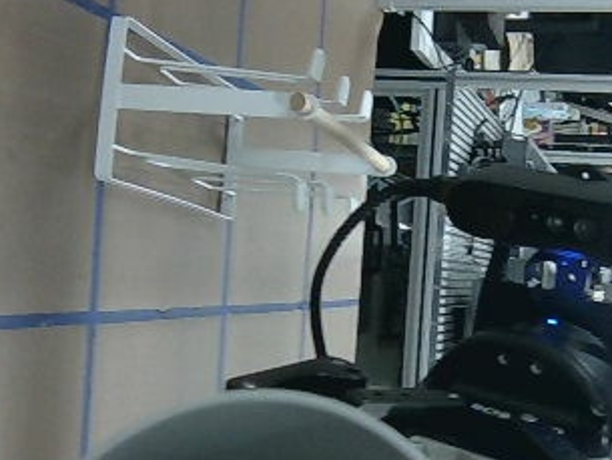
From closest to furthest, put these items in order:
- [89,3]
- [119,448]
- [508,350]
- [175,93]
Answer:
[119,448] → [508,350] → [89,3] → [175,93]

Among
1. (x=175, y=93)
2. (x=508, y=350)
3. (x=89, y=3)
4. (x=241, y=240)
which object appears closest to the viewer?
(x=508, y=350)

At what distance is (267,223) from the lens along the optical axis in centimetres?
103.1

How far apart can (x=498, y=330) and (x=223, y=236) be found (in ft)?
2.059

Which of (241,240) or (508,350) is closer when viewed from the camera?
(508,350)

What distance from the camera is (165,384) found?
0.847m

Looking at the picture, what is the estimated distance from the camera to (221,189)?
90.1 centimetres

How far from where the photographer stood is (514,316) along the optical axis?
1.166ft

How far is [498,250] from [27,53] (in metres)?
0.410

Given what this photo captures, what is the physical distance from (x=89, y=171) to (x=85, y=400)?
176mm

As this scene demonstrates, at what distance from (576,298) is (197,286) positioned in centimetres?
59.1

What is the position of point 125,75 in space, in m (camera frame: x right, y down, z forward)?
(-0.141, -0.122, 0.760)

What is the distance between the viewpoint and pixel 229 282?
0.956 metres

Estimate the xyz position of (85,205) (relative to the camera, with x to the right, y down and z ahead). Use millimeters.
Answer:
(-165, -18, 722)

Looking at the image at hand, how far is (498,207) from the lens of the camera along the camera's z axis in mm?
350

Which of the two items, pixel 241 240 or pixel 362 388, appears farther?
pixel 241 240

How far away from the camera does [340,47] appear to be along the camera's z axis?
1.203 m

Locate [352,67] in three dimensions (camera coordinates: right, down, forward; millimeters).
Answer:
(62, -217, 1249)

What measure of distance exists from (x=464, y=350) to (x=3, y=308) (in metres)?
0.406

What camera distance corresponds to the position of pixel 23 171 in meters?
0.653

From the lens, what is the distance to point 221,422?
0.173 meters

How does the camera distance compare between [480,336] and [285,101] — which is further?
[285,101]

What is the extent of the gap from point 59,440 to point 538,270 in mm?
475
